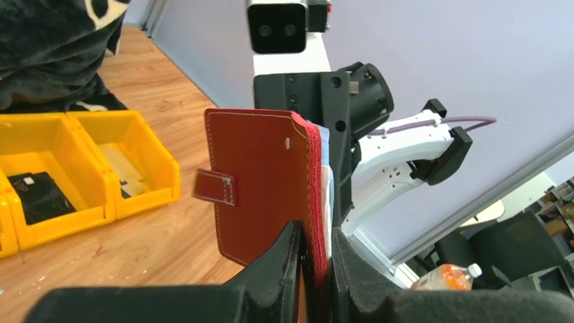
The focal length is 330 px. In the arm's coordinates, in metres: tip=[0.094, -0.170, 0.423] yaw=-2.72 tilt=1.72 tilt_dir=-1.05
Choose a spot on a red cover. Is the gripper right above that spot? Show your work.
Red cover: pixel (259, 185)
Spot straight below the gripper: below the image
Gap right in the image ≈ -0.026 m
Gap up in the image ≈ 0.024 m
Image right, in the arm's axes = (cos(yaw), sin(yaw)) = (cos(-2.72), sin(-2.72)) = (-0.912, -0.409)
Image up, in the arm's axes = (-sin(yaw), cos(yaw)) = (0.409, -0.912)
Move = gap right · image right + gap up · image up = -0.026 · (-0.912, -0.409) + 0.024 · (0.409, -0.912) = (0.034, -0.011) m
New position = tip + move = (0.094, -0.170) + (0.034, -0.011) = (0.128, -0.181) m
Length of the move = √(0.034² + (-0.011)²) = 0.036 m
Lined up (within 0.02 m)? 0.036 ≥ 0.02, so no
